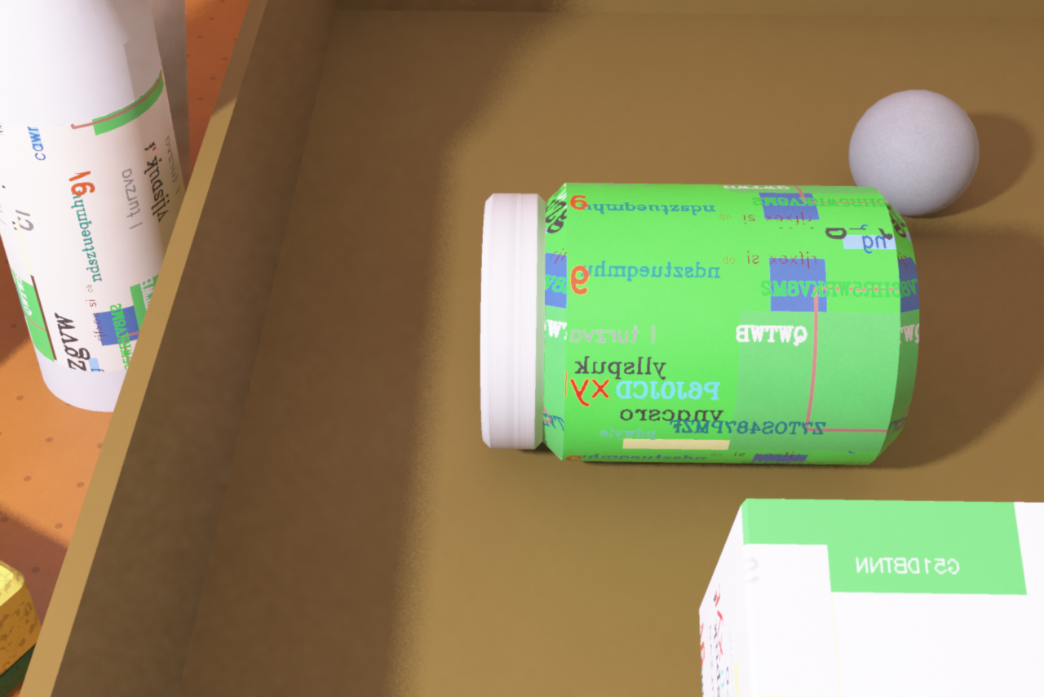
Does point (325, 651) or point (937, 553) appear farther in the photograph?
point (325, 651)

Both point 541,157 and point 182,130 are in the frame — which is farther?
point 541,157

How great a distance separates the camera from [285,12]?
448 millimetres

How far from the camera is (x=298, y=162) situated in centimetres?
47.6

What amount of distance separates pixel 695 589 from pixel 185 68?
0.751ft

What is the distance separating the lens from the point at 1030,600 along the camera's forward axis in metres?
0.204

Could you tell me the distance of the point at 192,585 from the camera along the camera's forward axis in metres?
0.335

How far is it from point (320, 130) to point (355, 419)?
146 millimetres

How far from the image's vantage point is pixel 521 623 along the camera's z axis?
33.8 centimetres

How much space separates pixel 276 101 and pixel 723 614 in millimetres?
260

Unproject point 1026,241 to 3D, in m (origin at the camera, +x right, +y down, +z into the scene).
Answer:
(0.159, -0.034, 0.452)

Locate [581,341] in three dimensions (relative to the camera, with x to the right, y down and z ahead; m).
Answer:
(0.014, -0.002, 0.331)

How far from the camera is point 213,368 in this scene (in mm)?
354

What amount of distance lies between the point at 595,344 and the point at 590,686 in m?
0.078

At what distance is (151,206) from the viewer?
0.363 m

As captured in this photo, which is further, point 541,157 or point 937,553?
point 541,157

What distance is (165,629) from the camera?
31.1 centimetres
